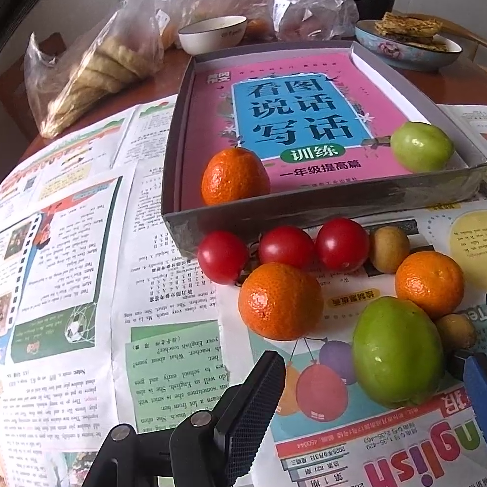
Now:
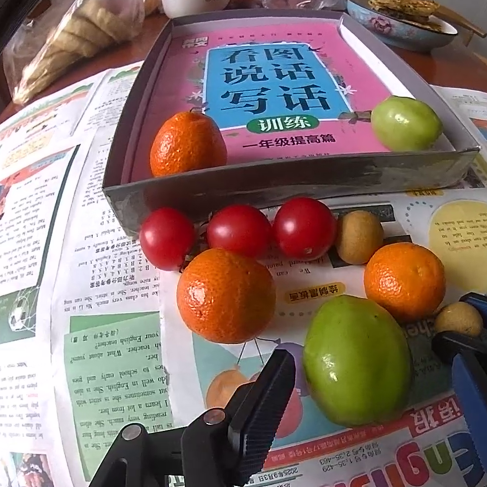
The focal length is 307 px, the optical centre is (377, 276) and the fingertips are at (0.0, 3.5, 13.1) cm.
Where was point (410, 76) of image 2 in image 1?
[422, 100]
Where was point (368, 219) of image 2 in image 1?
[395, 233]
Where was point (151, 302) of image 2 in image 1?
[209, 312]
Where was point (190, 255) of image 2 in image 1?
[245, 270]
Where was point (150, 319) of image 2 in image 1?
[209, 327]
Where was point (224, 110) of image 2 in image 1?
[258, 143]
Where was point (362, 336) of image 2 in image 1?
[401, 330]
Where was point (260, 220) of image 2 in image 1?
[305, 238]
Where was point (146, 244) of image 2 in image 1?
[205, 262]
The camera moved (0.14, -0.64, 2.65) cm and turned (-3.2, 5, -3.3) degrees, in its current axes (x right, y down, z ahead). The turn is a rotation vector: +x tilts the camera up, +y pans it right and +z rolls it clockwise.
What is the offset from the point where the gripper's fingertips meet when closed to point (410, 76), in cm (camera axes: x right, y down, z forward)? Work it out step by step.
In image 1: (422, 100)
Lens distortion: too large to triangulate
Estimated depth ~ 23.0 cm
Right of the camera ~ 2.9 cm
Down from the camera ~ -17.7 cm
From the fingertips = (right, down, depth) - fingertips = (2.9, -17.7, 23.0) - (0.0, 3.5, 13.1) = (2.9, -21.2, 9.9) cm
Would closing now pinch that exact spot? no
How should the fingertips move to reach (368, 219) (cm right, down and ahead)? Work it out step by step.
In image 1: (395, 233)
Lens distortion: small
Without the rotation = (395, 233) rotated by (3.2, -5, 3.3) degrees = (371, 216)
Parallax in x = 371 - 368 = 3 px, too small to triangulate
Estimated depth ~ 15.1 cm
Right of the camera = (x - centre x) * depth / focal length = (368 - 377) * 15.1 / 307 = -0.4 cm
Down from the camera = (y - centre y) * depth / focal length = (219 - 276) * 15.1 / 307 = -2.8 cm
From the fingertips = (right, down, depth) - fingertips = (-0.4, -2.8, 15.1) - (0.0, 3.5, 13.1) = (-0.4, -6.3, 2.0) cm
Would closing now pinch that exact spot? no
